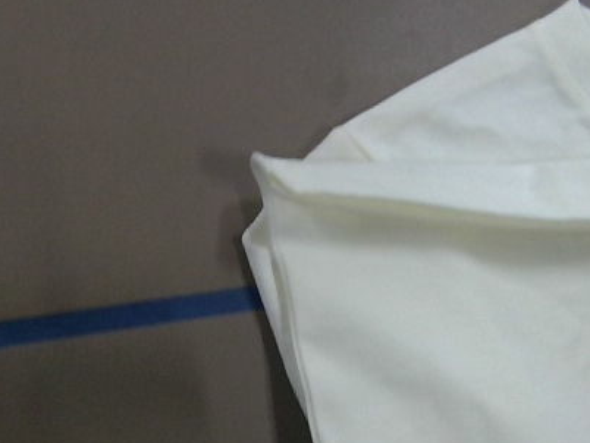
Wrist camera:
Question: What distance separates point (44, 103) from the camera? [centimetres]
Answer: Depth: 27.6 centimetres.

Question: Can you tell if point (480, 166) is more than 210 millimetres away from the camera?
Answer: Yes

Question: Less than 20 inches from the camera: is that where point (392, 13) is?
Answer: Yes

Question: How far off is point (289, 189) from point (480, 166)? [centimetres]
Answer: About 8.1 centimetres.

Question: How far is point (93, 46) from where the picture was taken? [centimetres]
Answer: The depth is 28.6 centimetres.

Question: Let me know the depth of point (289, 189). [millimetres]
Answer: It's about 265 millimetres away.

